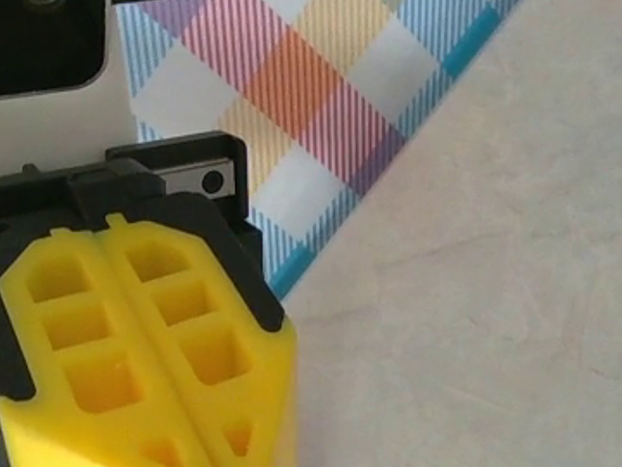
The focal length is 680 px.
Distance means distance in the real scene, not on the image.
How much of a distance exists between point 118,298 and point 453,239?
21.05 inches

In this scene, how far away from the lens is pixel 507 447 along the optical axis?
18.47 inches

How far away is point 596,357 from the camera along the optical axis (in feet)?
1.527

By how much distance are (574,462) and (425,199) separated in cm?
30.9

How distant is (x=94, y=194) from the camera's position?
0.132 m

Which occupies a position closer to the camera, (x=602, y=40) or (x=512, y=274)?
(x=512, y=274)

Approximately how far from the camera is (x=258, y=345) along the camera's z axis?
111 millimetres

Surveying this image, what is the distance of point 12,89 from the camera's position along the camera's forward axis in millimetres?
133

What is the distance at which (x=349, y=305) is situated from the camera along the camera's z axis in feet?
2.202

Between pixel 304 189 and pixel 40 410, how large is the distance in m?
0.719

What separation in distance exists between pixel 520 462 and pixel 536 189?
0.233 m

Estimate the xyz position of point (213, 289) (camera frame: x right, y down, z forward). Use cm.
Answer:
(-1.7, 1.0, 11.8)

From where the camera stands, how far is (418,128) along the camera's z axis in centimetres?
76.2

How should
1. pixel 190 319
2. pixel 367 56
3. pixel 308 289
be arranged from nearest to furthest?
pixel 190 319 → pixel 308 289 → pixel 367 56

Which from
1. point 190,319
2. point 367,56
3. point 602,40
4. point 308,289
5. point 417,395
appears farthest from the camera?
point 367,56

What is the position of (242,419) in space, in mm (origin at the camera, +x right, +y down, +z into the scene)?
(-10, 28, 100)

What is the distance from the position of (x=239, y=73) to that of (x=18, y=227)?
2.066 ft

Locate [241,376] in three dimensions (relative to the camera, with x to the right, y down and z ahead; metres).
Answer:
(-0.011, 0.023, 0.106)

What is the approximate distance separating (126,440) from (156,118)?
25.50 inches

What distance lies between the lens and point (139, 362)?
103 mm

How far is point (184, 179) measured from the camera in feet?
0.543

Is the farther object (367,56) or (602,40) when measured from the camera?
(367,56)

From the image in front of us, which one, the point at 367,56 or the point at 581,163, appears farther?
the point at 367,56
